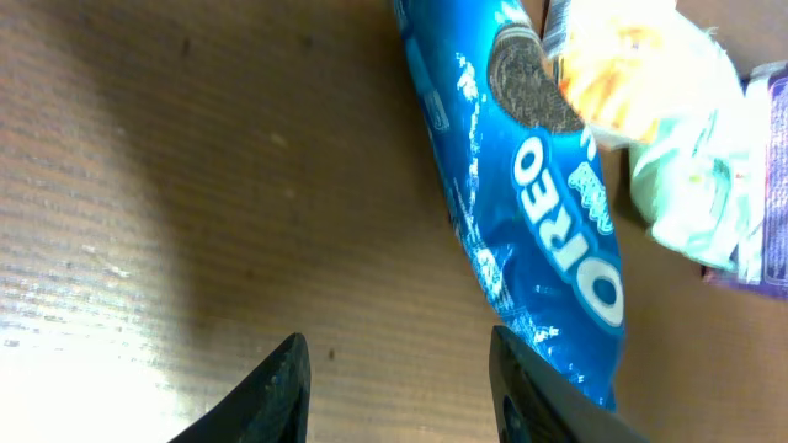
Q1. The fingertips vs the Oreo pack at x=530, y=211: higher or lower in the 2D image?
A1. Lower.

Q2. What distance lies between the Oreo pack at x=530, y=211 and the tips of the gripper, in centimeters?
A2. 7.4 cm.

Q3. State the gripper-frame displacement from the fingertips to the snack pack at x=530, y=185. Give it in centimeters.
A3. Right by 4.7 cm, then up by 2.5 cm, then forward by 5.7 cm.

